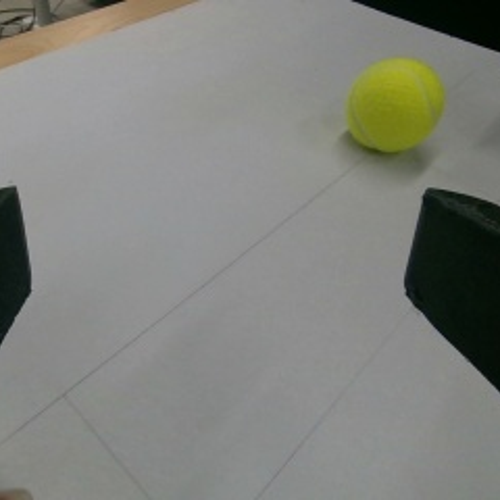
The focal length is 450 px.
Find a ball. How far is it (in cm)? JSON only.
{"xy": [396, 107], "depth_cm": 30.9}
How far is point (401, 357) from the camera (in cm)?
23.2
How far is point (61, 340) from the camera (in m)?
0.226
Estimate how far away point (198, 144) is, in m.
0.347
